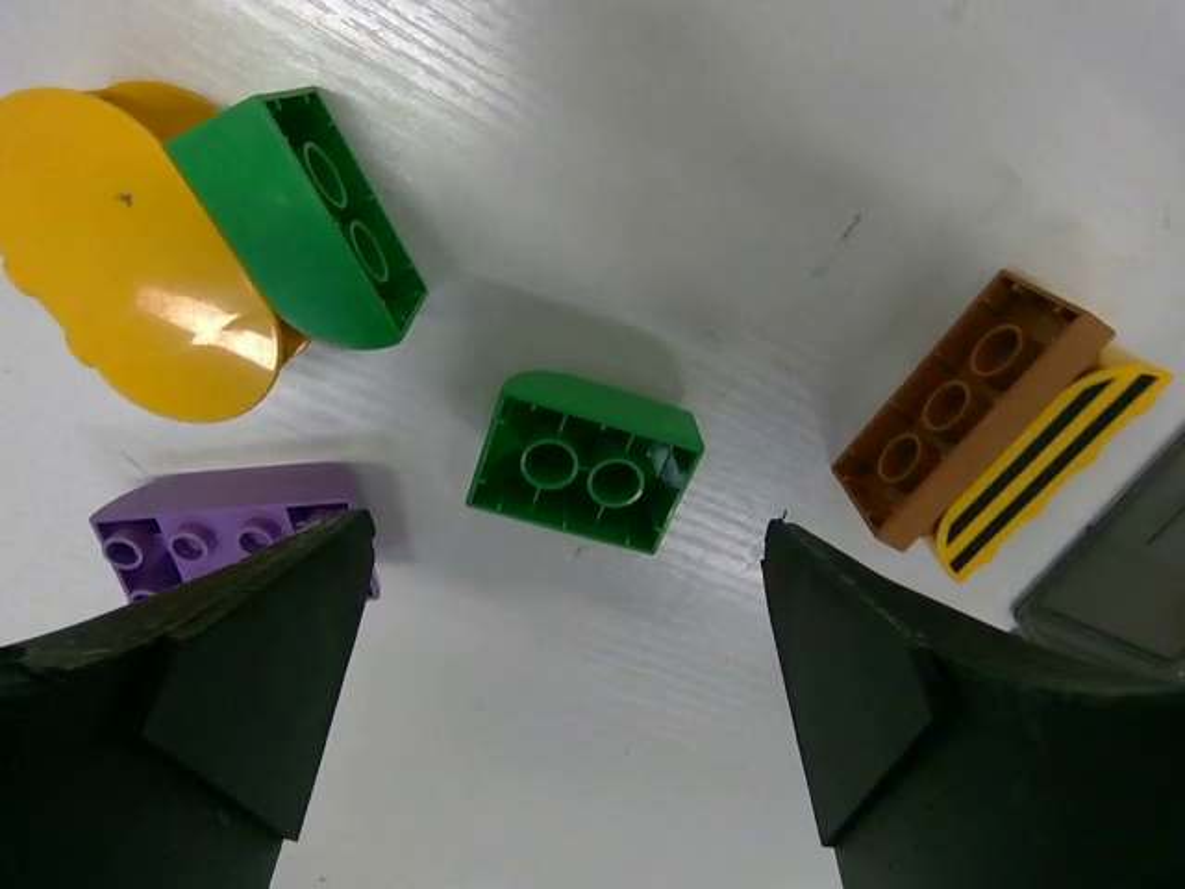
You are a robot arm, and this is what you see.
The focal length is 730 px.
Operator: The striped yellow tile @ <1047, 463> sits toward which compass direction, east or west, if this photo was taken with the camera level and looking south? Return JSON.
Robot: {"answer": "west"}
Operator: To slide the purple brick @ <204, 528> horizontally in the image until it touches the glossy green brick @ <584, 463>, which way does the purple brick @ <204, 528> move, left or right? Return JSON.
Robot: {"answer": "right"}
Operator: Which side edge of the image, left or right, would the purple brick @ <204, 528> reach first if pushed sideways along the shortest route out? Return JSON.
Robot: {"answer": "left"}
Operator: Which way should I slide the picture under the crop box to centre the orange-brown brick @ <963, 430>, right or left? Return JSON.
Robot: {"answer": "left"}
Operator: If the orange-brown brick @ <963, 430> is struck on the side facing toward the glossy green brick @ <584, 463>, which way does it get knocked from the camera's view, right or left? Return JSON.
Robot: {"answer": "right"}
